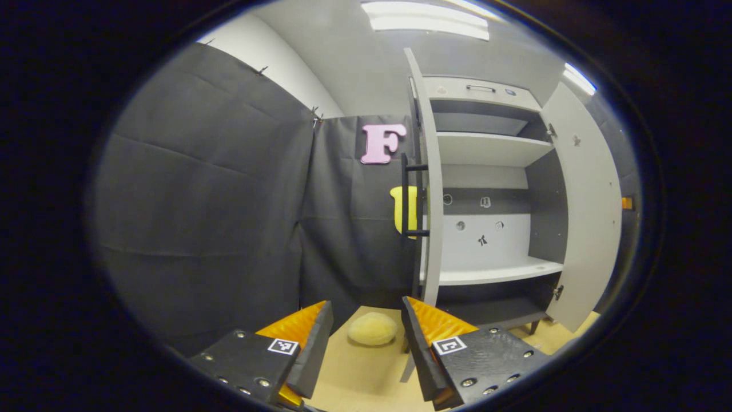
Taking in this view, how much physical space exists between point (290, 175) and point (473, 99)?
0.957 m

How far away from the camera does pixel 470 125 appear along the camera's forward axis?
0.583 m

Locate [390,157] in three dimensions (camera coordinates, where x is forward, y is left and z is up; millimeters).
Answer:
(1000, -145, 329)

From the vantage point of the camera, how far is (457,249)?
2.143 ft

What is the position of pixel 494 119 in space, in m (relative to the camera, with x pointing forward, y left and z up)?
(0.492, -0.499, 0.390)

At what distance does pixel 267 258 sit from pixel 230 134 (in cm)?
67.8

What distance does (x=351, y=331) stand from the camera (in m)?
0.517

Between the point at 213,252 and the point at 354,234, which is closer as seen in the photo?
the point at 213,252

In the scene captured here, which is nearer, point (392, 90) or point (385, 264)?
point (385, 264)

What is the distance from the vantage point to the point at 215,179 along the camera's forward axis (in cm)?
54.2

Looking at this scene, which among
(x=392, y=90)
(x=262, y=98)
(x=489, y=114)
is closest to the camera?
(x=489, y=114)

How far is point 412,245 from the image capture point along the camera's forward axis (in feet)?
2.828

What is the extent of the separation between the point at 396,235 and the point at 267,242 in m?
0.629

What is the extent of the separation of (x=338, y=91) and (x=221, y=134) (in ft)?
7.410

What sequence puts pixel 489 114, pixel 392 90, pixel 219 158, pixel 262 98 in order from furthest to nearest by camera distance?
pixel 392 90 → pixel 262 98 → pixel 219 158 → pixel 489 114

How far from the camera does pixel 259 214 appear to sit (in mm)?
743

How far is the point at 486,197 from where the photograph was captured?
0.633 m

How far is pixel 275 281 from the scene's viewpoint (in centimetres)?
76.6

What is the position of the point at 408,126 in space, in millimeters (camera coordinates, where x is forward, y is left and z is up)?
(1030, -273, 592)

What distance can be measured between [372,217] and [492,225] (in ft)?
1.920

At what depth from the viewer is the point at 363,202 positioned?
38.15 inches

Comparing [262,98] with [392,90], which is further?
[392,90]

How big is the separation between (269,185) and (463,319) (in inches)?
41.27
